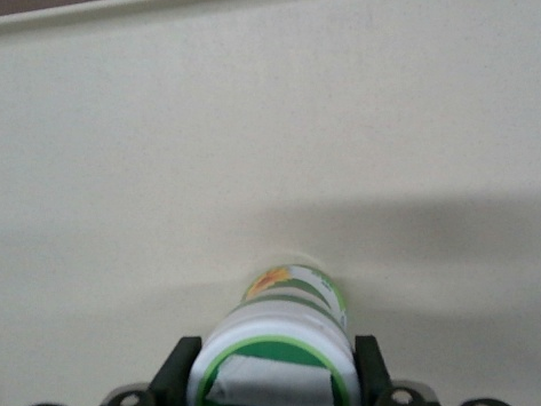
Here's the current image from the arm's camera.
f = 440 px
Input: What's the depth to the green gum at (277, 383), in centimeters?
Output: ~13.1cm
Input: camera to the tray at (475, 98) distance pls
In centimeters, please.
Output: ~18.7cm
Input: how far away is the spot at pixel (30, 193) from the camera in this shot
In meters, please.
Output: ~0.230m
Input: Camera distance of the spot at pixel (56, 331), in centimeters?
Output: ~23.9cm
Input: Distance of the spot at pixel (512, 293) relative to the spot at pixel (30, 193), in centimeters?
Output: ~24.0cm
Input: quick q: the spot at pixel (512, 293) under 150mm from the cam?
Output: no
